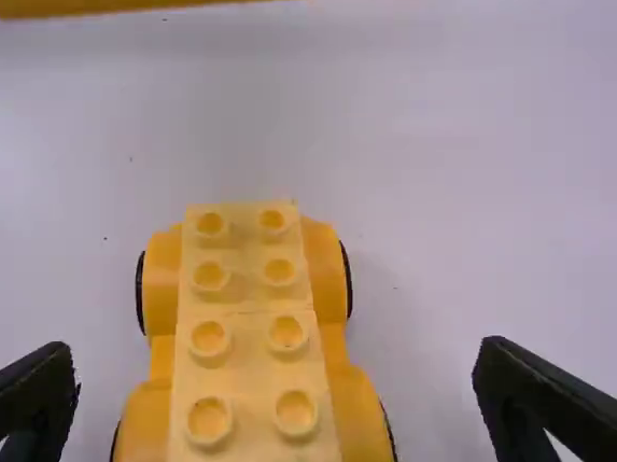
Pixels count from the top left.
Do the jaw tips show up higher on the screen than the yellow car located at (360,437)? yes
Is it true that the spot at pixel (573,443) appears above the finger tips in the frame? no
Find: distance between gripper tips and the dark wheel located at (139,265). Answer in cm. 5.2 centimetres
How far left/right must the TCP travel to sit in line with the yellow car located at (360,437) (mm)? 17 millimetres to the right
